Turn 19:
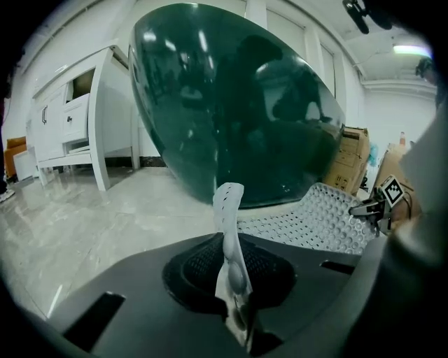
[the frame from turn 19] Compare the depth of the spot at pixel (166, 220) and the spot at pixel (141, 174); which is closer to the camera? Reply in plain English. I'd say the spot at pixel (166, 220).
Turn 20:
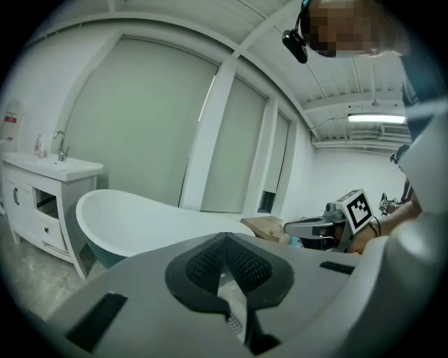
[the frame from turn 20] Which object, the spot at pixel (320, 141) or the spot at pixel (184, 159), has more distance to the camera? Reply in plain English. It's the spot at pixel (320, 141).
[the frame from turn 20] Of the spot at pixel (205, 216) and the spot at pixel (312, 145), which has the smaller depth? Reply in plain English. It's the spot at pixel (205, 216).
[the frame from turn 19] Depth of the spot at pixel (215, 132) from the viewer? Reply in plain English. Depth: 23.6cm.
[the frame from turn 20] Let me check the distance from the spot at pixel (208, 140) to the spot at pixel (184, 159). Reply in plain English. roughly 34.1cm
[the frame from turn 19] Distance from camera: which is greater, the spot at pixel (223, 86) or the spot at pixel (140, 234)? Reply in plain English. Probably the spot at pixel (140, 234).
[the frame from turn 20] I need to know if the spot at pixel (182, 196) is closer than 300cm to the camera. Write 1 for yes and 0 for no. 1
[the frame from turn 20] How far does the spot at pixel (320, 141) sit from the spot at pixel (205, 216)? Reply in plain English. It's about 355.1cm.
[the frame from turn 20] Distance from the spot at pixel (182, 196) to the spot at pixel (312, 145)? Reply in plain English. Roughly 363.6cm in a straight line.
